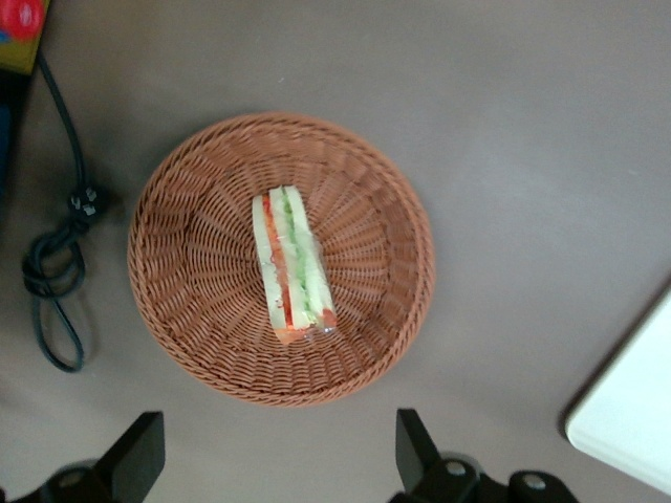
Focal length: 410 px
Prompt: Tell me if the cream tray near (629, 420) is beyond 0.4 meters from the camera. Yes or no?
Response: yes

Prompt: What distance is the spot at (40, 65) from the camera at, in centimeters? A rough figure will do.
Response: 38 centimeters

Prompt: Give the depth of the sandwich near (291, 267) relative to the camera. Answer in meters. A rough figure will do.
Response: 0.38 meters

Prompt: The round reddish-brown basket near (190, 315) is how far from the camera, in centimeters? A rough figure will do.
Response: 42 centimeters

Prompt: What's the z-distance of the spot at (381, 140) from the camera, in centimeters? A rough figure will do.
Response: 41 centimeters

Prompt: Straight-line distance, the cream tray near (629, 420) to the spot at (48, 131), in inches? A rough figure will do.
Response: 29 inches

